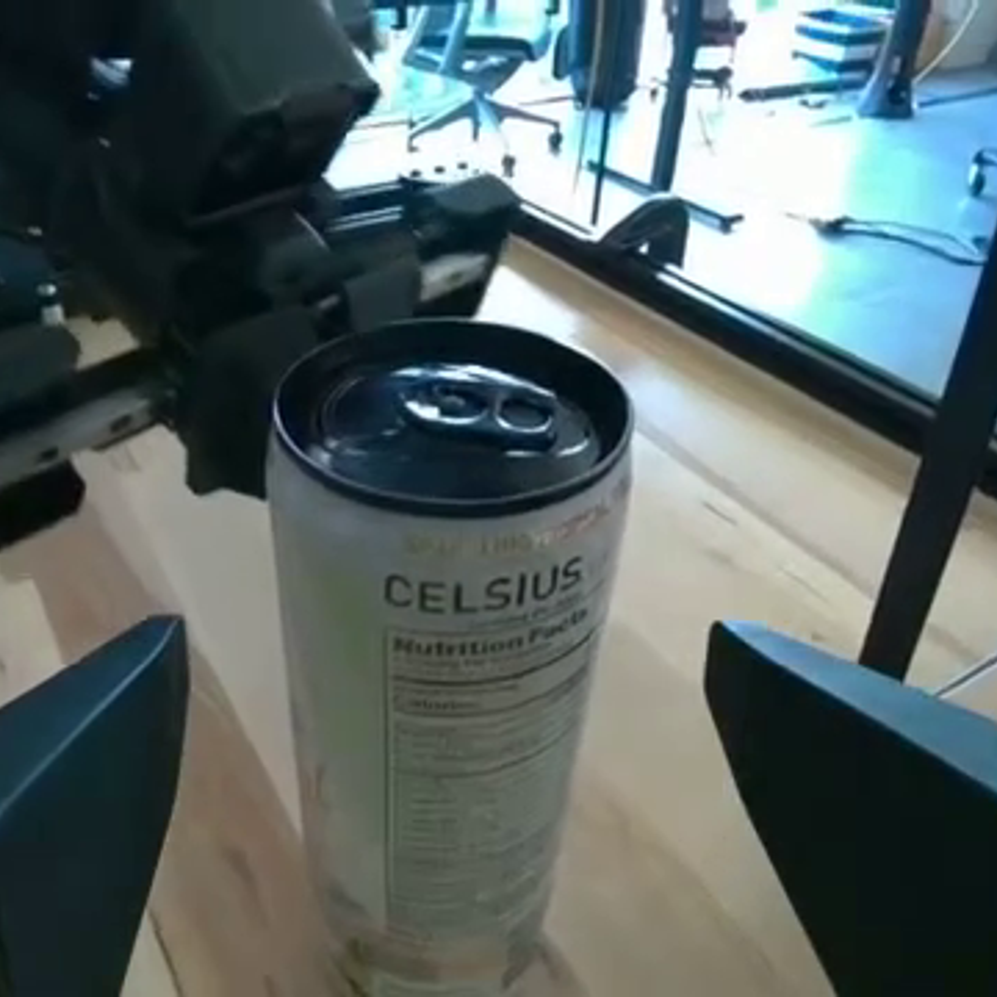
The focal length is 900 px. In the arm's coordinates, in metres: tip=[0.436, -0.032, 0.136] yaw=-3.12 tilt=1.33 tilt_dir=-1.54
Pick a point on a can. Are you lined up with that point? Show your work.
Can: at (444, 696)
Going straight down, the gripper lands: below the picture
Error right in the picture ~ -0.002 m
Error up in the picture ~ 0.020 m
Picture right, in the arm's axes = (cos(yaw), sin(yaw)) = (cos(-3.12), sin(-3.12)) = (-1.000, -0.022)
Picture up, in the arm's axes = (-sin(yaw), cos(yaw)) = (0.022, -1.000)
Move = error right * picture right + error up * picture up = -0.002 * (-1.000, -0.022) + 0.020 * (0.022, -1.000) = (0.002, -0.020) m
Target = tip + move = (0.436, -0.032) + (0.002, -0.020) = (0.438, -0.052) m
Length of the move = sqrt(0.002**2 + (-0.020)**2) = 0.02010 m
Lined up (within 0.02 m)? 0.02010 >= 0.02, so no
